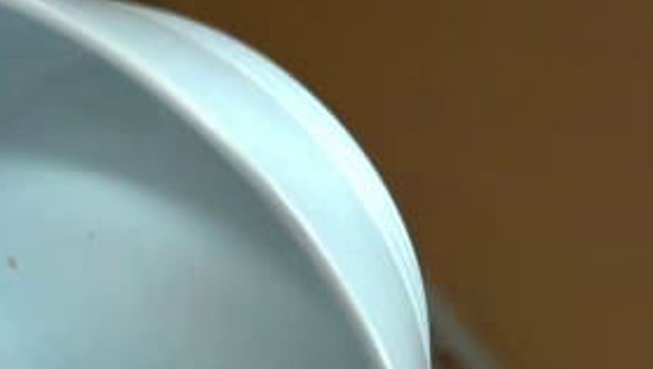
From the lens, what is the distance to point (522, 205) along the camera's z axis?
0.563 metres

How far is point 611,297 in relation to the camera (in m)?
0.539

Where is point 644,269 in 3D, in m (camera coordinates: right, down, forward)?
(0.226, 0.060, 0.523)

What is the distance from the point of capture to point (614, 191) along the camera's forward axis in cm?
52.6

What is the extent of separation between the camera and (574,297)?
0.554m

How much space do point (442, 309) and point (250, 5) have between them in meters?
0.306

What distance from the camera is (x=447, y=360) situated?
578 millimetres

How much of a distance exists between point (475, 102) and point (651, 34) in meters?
0.138

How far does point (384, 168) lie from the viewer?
621 millimetres

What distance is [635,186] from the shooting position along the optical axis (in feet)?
1.697

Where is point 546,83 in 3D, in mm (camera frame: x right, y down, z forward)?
(160, -74, 539)

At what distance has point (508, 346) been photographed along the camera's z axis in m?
0.588

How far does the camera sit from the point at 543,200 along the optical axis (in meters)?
0.554

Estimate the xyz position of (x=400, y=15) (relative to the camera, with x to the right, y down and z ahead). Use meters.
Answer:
(0.059, -0.133, 0.591)
